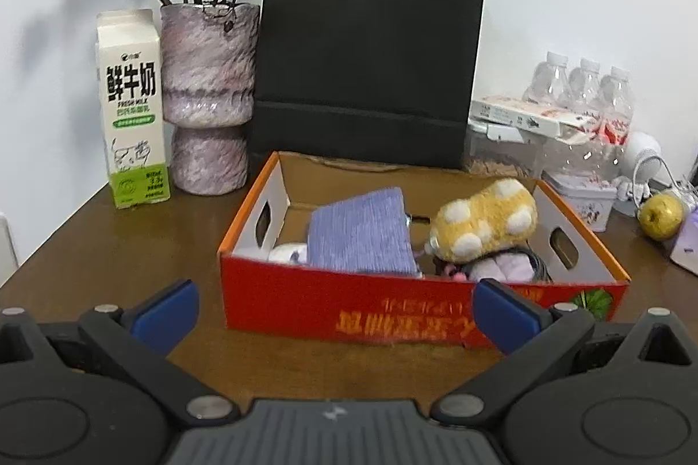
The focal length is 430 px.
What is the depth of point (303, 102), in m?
0.495
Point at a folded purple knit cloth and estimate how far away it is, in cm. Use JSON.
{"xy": [359, 237], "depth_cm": 37.4}
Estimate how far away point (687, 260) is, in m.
0.420
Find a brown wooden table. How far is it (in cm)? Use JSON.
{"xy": [121, 248], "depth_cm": 40.2}
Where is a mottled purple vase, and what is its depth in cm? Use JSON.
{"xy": [210, 99], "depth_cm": 47.7}
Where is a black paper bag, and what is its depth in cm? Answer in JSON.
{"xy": [368, 53], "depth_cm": 47.2}
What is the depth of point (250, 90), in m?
0.509
